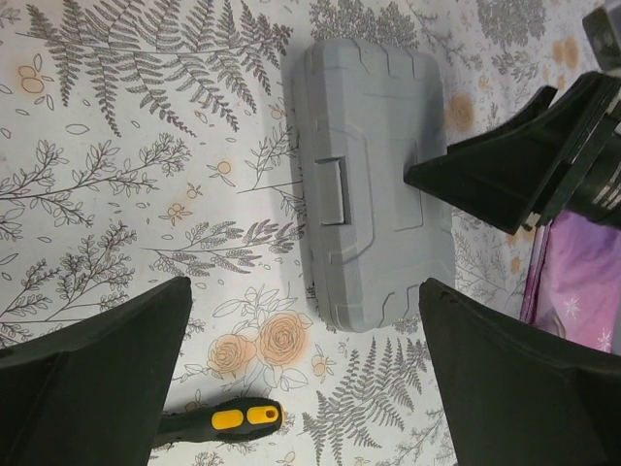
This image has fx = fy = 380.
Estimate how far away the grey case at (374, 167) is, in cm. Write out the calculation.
Physical size ≈ 19.2 cm
Opposite edges: (362, 41), (389, 323)
Apparent size = √((389 − 362)² + (323 − 41)²) = 283 px
Depth = focal length × physical size / apparent size = 380 × 19.2 / 283 = 25.8 cm
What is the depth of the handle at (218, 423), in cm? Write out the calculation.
Physical size ≈ 2.1 cm
Opposite edges: (217, 405), (219, 441)
Apparent size = √((219 − 217)² + (441 − 405)²) = 36 px
Depth = focal length × physical size / apparent size = 380 × 2.1 / 36 = 22.2 cm
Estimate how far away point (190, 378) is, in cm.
23.6
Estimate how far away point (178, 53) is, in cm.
22.6
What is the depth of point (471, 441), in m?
0.102
